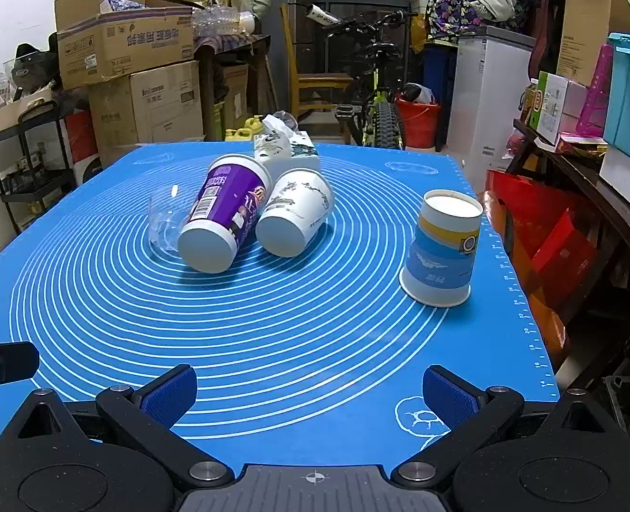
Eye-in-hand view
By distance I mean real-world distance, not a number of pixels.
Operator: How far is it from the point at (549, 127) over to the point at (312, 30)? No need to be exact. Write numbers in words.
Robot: Two hundred thirty-five centimetres
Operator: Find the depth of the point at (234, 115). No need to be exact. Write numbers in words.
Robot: One hundred sixty-seven centimetres
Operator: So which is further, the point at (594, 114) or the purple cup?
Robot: The point at (594, 114)
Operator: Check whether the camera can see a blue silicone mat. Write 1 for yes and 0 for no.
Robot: 1
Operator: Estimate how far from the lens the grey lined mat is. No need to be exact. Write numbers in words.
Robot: Not in frame
